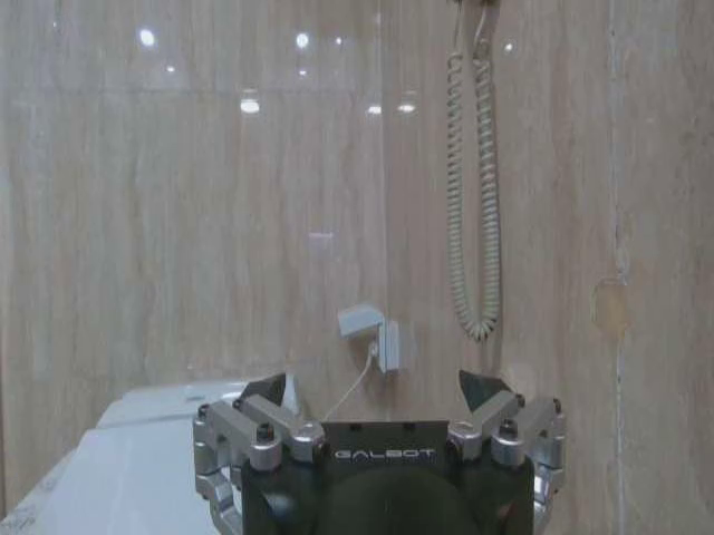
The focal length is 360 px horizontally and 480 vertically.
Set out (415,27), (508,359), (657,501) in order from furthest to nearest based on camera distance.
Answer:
(415,27)
(508,359)
(657,501)

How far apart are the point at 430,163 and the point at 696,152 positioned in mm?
500

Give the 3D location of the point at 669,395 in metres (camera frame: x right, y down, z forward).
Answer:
(0.196, 0.059, 0.230)

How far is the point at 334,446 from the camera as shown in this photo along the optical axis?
14.6 centimetres

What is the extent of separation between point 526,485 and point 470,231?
364mm

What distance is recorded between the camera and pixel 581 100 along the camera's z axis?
0.997 ft

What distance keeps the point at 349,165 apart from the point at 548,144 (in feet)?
2.571

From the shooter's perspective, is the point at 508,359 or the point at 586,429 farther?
the point at 508,359

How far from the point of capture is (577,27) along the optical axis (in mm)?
310

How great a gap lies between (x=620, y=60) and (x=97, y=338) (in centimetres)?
117.5

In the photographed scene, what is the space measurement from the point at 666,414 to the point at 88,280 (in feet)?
3.972

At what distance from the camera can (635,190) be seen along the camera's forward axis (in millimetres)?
254

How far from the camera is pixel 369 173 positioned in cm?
109.6

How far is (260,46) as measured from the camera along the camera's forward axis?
1014 mm

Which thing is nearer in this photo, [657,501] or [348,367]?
[657,501]

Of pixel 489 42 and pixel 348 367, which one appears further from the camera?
pixel 348 367

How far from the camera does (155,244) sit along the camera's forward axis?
0.977 meters

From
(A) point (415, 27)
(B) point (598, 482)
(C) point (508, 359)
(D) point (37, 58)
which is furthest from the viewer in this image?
(D) point (37, 58)

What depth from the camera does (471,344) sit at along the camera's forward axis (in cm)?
52.0

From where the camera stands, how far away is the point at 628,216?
259 millimetres

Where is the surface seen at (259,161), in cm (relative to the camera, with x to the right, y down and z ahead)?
(-29.4, -23.7, 101.3)

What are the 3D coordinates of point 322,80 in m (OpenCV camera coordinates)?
(-0.119, -0.421, 1.049)

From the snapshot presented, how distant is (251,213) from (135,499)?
1.955ft
